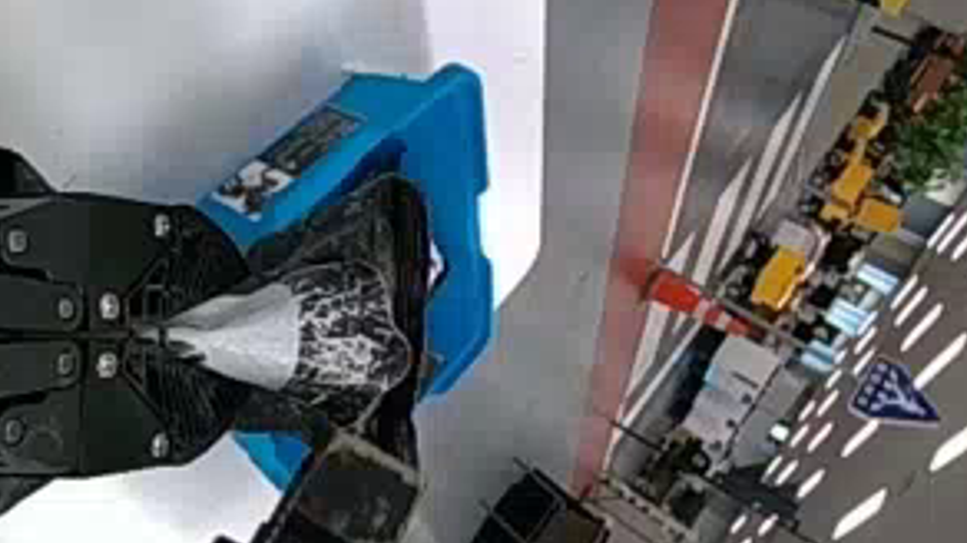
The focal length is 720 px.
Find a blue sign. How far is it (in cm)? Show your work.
Location: (895, 392)
Opposite edges: (856, 392), (922, 392)
Apparent size = 922 - 856 = 66 px
Real size ≈ 38.9 cm
Distance = focal length × real size / apparent size = 720 × 38.9 / 66 = 424.4 cm
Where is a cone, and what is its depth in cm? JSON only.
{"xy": [673, 289], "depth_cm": 500.3}
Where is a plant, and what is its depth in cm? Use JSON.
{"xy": [948, 130], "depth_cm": 922.7}
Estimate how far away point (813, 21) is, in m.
5.04
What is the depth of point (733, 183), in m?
5.73
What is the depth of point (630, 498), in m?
8.04
